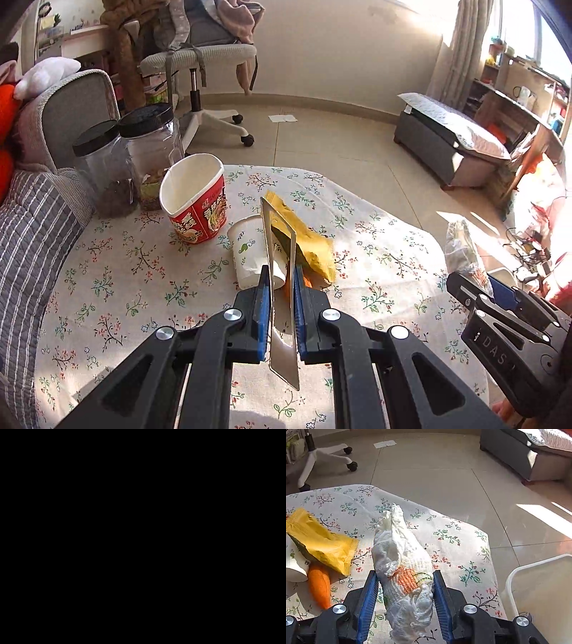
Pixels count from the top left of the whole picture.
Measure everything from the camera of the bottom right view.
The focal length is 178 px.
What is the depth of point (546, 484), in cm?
88.8
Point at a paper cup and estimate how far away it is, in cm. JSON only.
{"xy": [290, 563], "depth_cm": 21.8}
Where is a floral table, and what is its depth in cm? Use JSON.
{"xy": [463, 546], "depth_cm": 28.1}
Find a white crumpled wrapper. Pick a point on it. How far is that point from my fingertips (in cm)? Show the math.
Where the fingertips would meet: at (407, 581), depth: about 12.9 cm
White crumpled wrapper: at (402, 574), depth: about 10.3 cm
Ahead = object depth - fingertip depth = 10.3 - 12.9 = -2.6 cm
Right of the fingertips: about -0.3 cm
Down from the fingertips: about -1.2 cm
Total distance = sqrt(ahead^2 + right^2 + down^2) = sqrt((-2.6)^2 + (-0.3)^2 + (-1.2)^2) = 2.9 cm
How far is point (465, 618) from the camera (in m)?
0.072
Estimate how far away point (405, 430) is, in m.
1.462
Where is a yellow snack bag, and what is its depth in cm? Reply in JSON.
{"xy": [319, 543], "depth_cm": 24.5}
